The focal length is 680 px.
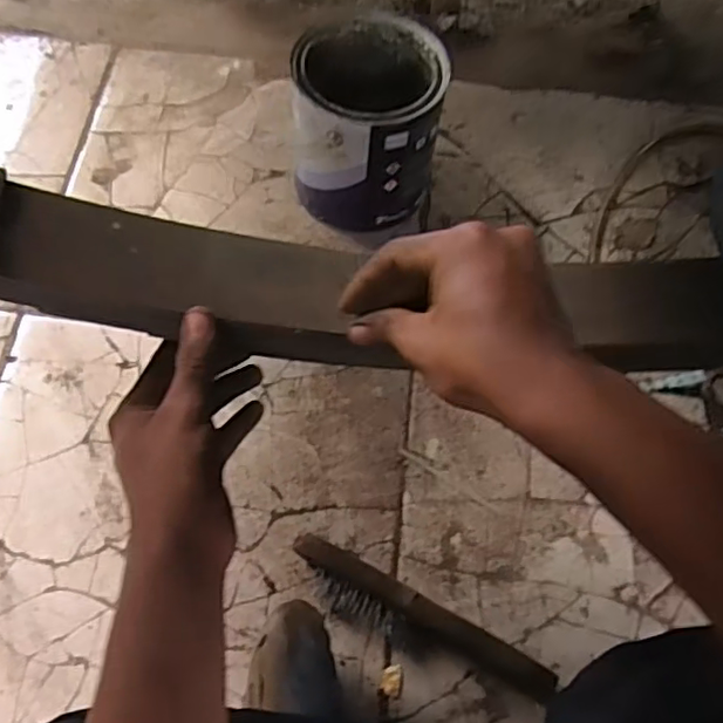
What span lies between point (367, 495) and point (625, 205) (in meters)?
0.446

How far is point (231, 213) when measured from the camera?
755 millimetres

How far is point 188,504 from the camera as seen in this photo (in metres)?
0.334

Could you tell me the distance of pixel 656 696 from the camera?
1.504ft

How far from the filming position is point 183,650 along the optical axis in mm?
313

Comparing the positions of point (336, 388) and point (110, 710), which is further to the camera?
point (336, 388)

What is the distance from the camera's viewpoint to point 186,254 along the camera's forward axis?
40.3cm

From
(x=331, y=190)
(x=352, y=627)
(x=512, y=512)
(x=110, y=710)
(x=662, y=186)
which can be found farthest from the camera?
(x=662, y=186)

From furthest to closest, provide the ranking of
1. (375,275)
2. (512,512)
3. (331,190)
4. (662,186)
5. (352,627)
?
(662,186)
(331,190)
(512,512)
(352,627)
(375,275)

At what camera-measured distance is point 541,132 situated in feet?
2.704

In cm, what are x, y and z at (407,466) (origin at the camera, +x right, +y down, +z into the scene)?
(4.3, 10.0, 63.9)

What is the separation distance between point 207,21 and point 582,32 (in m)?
0.467

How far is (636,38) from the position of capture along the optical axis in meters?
0.891

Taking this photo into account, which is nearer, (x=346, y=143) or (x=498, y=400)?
(x=498, y=400)

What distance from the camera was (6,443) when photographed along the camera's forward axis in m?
0.624

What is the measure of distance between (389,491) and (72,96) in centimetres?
59.1

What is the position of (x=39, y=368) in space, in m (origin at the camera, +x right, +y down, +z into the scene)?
(-0.313, 0.008, 0.660)

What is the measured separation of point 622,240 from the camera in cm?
76.6

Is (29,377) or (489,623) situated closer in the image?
(489,623)

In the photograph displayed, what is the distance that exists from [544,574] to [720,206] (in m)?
0.449

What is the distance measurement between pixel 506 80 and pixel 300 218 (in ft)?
1.031

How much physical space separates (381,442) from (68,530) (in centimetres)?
29.5

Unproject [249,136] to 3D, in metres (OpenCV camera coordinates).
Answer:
(-0.129, -0.255, 0.804)
